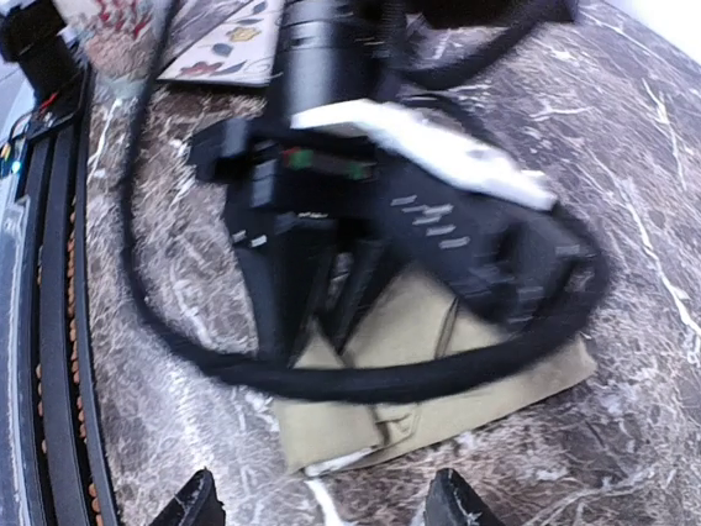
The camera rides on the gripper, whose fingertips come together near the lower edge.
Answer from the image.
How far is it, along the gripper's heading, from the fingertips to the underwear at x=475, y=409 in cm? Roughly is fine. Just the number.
8
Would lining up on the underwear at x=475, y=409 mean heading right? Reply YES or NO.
YES
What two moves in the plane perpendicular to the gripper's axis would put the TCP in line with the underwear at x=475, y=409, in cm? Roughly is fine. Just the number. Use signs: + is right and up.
[7, -4]
